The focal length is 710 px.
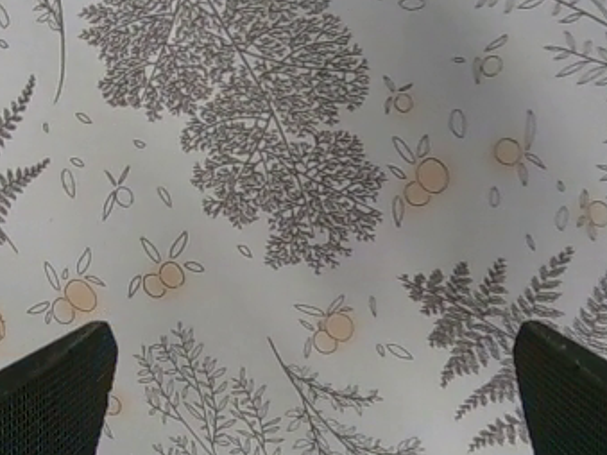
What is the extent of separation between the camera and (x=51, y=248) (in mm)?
254

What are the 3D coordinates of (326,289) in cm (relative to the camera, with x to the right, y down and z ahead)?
(0.8, 2.1, 23.7)

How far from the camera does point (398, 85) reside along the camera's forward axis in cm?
21.9

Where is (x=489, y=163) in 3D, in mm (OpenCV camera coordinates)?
(58, -20, 218)

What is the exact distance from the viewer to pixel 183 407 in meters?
0.257

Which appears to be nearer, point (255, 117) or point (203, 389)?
point (255, 117)

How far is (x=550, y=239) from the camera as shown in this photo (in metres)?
0.219

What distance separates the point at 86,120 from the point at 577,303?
6.81 inches

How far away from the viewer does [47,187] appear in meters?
0.249

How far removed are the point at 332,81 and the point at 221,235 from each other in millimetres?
64

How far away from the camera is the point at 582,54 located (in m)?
0.206

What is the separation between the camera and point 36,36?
23.9 cm

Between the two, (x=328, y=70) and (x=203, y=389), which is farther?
(x=203, y=389)

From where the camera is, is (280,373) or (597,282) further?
(280,373)

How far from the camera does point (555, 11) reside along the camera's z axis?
0.674 ft

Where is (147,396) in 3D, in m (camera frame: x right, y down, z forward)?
(-0.057, 0.063, 0.259)

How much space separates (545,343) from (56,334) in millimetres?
191

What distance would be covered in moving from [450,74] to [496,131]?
0.074ft

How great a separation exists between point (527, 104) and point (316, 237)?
0.078 m

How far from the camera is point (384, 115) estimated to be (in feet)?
0.726

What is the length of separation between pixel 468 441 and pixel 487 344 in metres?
0.036
